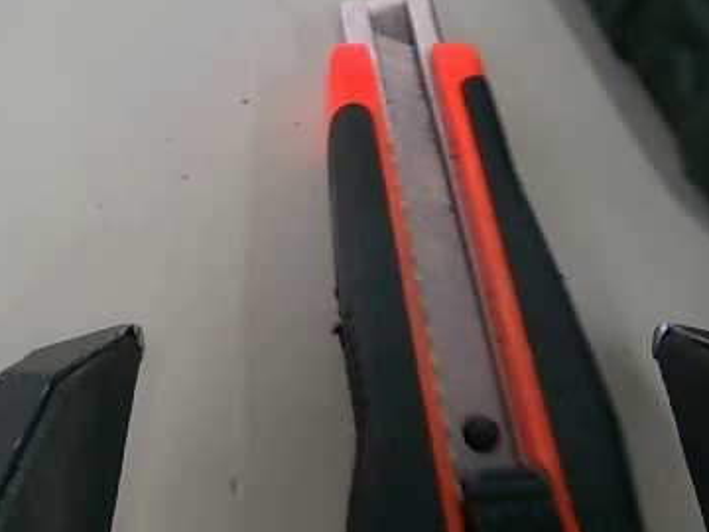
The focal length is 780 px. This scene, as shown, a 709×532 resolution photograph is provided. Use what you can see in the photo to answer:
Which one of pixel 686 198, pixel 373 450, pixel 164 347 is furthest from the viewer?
pixel 686 198

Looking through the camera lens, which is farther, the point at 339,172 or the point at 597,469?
the point at 339,172

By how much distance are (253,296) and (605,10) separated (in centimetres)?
8.2

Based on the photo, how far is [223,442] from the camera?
105 mm

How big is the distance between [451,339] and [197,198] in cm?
5.2

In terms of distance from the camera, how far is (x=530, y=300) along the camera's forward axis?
10.1cm

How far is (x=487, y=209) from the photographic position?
0.109 meters

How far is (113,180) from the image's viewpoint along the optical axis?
12.9 centimetres

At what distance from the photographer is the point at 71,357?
0.082 metres

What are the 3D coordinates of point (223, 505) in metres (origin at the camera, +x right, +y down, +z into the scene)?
(-0.017, 0.031, 0.100)

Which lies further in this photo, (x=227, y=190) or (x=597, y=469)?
(x=227, y=190)

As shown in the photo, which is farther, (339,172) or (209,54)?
(209,54)

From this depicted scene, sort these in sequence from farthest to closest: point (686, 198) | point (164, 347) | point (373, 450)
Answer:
point (686, 198), point (164, 347), point (373, 450)

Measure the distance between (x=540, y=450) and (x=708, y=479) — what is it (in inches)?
0.82

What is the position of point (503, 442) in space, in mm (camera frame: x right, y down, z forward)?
(18, 21, 94)

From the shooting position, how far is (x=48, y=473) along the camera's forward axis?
6.9 centimetres

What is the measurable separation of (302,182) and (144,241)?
0.092 feet

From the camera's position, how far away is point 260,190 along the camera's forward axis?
0.431 feet

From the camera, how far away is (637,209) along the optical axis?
5.22 inches

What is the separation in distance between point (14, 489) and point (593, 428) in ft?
0.211

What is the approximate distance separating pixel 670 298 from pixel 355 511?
0.216 ft

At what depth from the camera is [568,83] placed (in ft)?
0.488

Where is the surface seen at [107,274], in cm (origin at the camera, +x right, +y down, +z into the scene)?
(-3.8, 0.1, 11.9)
